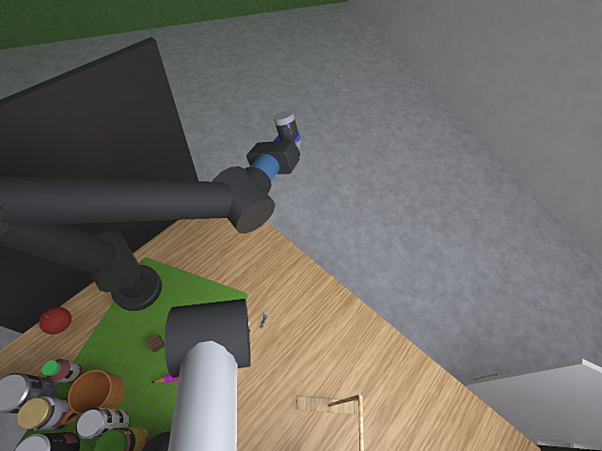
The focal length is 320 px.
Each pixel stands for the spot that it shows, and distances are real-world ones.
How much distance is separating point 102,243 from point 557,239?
2.739 meters

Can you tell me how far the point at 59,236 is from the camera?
57.5 centimetres

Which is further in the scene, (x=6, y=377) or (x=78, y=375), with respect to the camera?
(x=78, y=375)

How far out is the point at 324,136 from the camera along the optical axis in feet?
8.629

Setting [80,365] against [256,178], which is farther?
[80,365]

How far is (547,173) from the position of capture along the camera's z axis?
2.330m

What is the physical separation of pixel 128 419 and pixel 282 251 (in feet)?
1.854

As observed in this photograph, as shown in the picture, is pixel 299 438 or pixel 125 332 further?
pixel 125 332

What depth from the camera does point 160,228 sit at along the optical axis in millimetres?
1310

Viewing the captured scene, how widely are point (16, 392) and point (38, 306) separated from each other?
0.498m

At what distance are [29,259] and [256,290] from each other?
26.19 inches

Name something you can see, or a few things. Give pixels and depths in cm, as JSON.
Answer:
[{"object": "can", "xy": [100, 422], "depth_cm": 63.2}, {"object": "bottle", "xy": [286, 126], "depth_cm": 80.5}, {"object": "mug", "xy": [94, 394], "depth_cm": 76.7}]

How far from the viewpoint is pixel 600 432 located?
1100 mm

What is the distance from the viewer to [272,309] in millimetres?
910

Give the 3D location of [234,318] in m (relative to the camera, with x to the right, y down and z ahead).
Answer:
(-0.074, 0.103, 0.359)

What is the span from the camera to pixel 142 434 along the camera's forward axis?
70.1cm

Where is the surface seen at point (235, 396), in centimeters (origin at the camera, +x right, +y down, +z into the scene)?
(-6.6, 17.4, 32.7)

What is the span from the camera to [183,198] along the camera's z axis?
0.571 metres
